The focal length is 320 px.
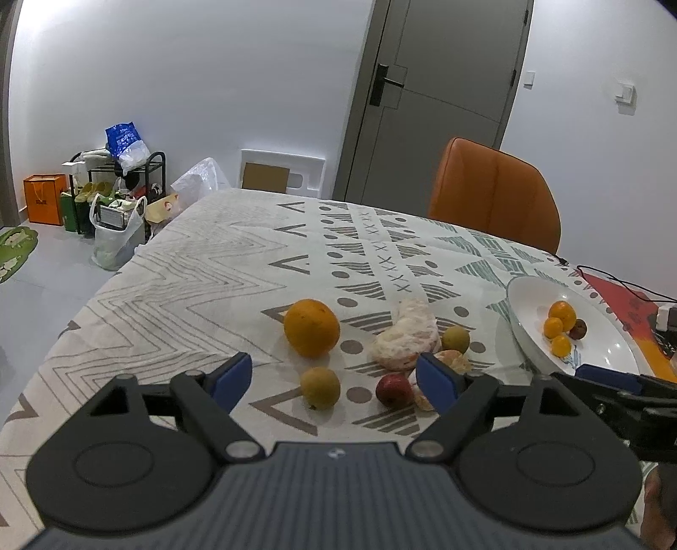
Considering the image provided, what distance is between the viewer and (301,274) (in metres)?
0.311

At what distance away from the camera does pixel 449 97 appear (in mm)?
1404

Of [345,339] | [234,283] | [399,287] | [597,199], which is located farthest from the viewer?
[597,199]

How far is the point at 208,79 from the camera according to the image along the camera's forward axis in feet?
4.306

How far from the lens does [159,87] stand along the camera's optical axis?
129.3 centimetres

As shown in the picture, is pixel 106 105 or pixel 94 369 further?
pixel 106 105

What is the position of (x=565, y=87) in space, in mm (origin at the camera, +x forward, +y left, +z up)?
(948, -1067, 904)

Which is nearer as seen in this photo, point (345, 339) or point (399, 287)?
point (345, 339)

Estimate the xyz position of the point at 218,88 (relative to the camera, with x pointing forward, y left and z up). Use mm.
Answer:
(1348, 620, 1023)

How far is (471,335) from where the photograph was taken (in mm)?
288

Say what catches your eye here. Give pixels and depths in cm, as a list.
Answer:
- small red fruit (394,390): 19.8 cm
- small yellow-green round fruit (320,387): 19.0 cm
- peeled whitish pomelo chunk (406,339): 24.5 cm
- patterned tablecloth (178,271): 27.9 cm

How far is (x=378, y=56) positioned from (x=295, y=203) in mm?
1341

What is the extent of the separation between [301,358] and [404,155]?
1604 mm

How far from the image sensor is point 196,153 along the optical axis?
60.21 inches

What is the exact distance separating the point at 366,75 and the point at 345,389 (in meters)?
1.608

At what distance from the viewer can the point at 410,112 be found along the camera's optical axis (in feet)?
4.795

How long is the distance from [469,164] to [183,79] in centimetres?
152.5

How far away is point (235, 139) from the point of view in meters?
1.512
